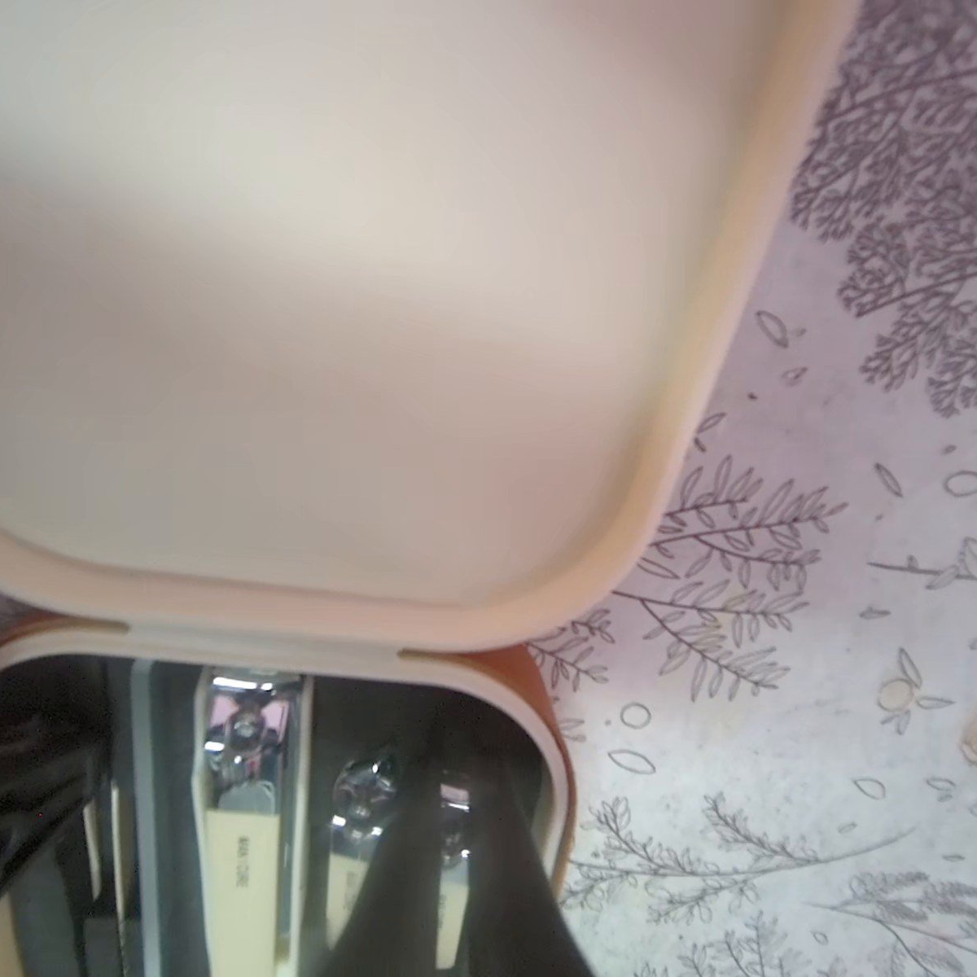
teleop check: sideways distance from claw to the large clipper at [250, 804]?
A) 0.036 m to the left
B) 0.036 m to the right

A

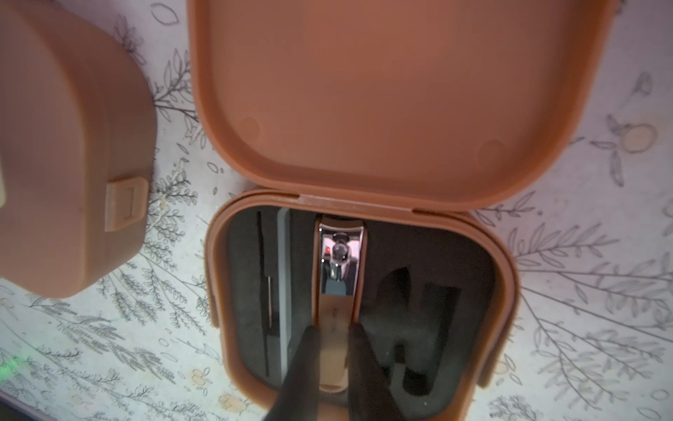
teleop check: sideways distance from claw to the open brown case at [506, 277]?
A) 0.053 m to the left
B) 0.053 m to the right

B

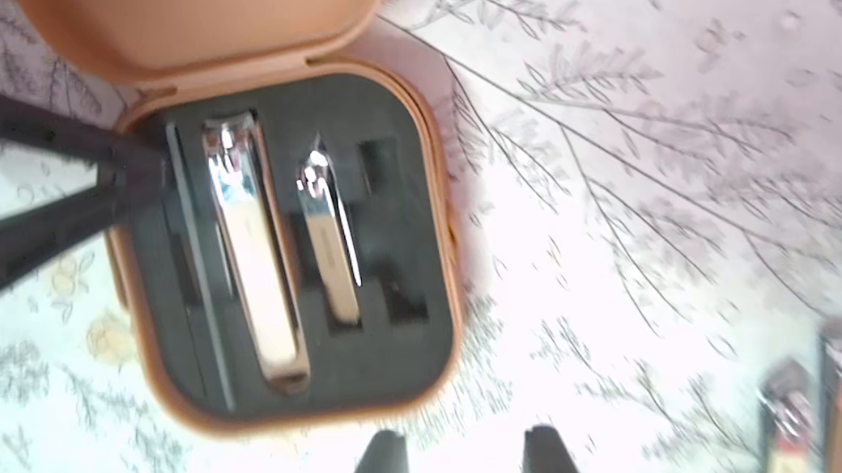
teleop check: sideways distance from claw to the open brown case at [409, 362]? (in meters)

0.018 m to the left

